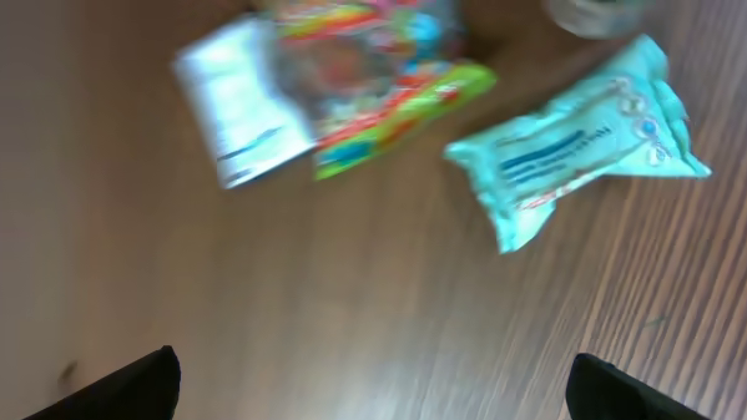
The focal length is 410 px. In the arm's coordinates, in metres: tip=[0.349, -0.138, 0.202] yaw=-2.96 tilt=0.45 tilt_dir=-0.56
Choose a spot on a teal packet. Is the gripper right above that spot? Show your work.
Teal packet: pixel (576, 136)
Where the gripper would land: (473, 233)
Error right in the picture: about 0.062 m
Error up in the picture: about 0.068 m
Picture right, in the arm's axes = (cos(yaw), sin(yaw)) = (cos(-2.96), sin(-2.96)) = (-0.984, -0.181)
Picture up, in the arm's axes = (-sin(yaw), cos(yaw)) = (0.181, -0.984)
Move = error right * picture right + error up * picture up = 0.062 * (-0.984, -0.181) + 0.068 * (0.181, -0.984) = (-0.049, -0.078) m
Target = tip + move = (0.349, -0.138) + (-0.049, -0.078) = (0.300, -0.216) m
Distance to move = sqrt((-0.049)^2 + (-0.078)^2) = 0.092 m
Lined up (within 0.02 m)? 0.092 >= 0.02, so no
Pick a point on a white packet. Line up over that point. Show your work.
White packet: pixel (240, 105)
Where the gripper would land: (473, 233)
Error right in the picture: about -0.187 m
Error up in the picture: about 0.099 m
Picture right, in the arm's axes = (cos(yaw), sin(yaw)) = (cos(-2.96), sin(-2.96)) = (-0.984, -0.181)
Picture up, in the arm's axes = (-sin(yaw), cos(yaw)) = (0.181, -0.984)
Move = error right * picture right + error up * picture up = -0.187 * (-0.984, -0.181) + 0.099 * (0.181, -0.984) = (0.202, -0.064) m
Target = tip + move = (0.349, -0.138) + (0.202, -0.064) = (0.551, -0.202) m
Distance to move = sqrt(0.202^2 + (-0.064)^2) = 0.212 m
Lined up to begin with (within 0.02 m)? 0.212 >= 0.02, so no
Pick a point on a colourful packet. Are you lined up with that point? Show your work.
Colourful packet: pixel (377, 87)
Where the gripper would land: (473, 233)
Error right in the picture: about -0.067 m
Error up in the picture: about 0.105 m
Picture right, in the arm's axes = (cos(yaw), sin(yaw)) = (cos(-2.96), sin(-2.96)) = (-0.984, -0.181)
Picture up, in the arm's axes = (-sin(yaw), cos(yaw)) = (0.181, -0.984)
Move = error right * picture right + error up * picture up = -0.067 * (-0.984, -0.181) + 0.105 * (0.181, -0.984) = (0.085, -0.091) m
Target = tip + move = (0.349, -0.138) + (0.085, -0.091) = (0.434, -0.229) m
Distance to move = sqrt(0.085^2 + (-0.091)^2) = 0.125 m
Lined up (within 0.02 m)? 0.125 >= 0.02, so no
